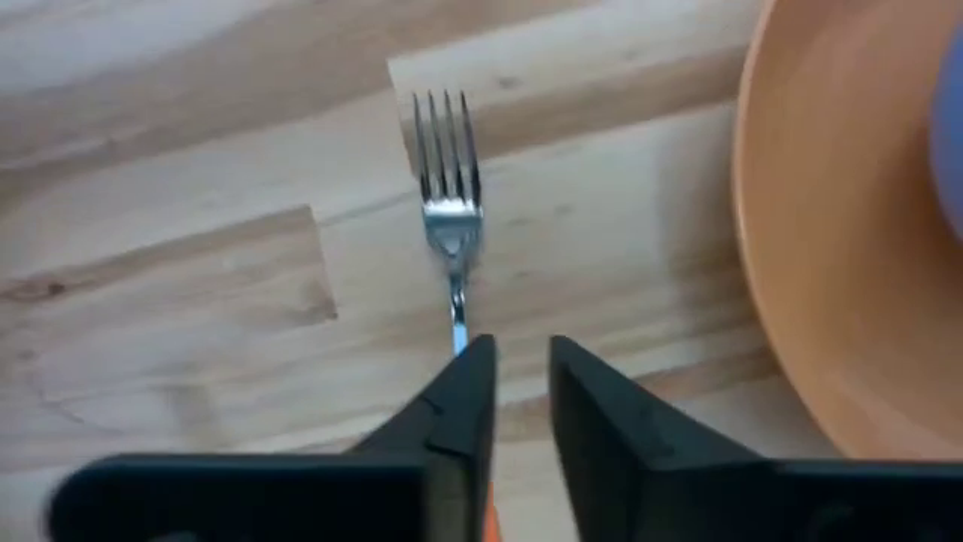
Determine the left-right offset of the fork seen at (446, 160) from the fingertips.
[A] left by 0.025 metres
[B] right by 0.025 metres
[A] left by 0.025 metres
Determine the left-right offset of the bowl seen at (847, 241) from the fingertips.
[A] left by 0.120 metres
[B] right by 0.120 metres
[B] right by 0.120 metres
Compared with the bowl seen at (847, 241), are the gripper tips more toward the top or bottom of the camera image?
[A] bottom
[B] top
[A] bottom
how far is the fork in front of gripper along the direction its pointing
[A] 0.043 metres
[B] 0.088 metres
[B] 0.088 metres
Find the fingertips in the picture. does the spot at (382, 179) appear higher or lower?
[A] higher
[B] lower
[A] higher
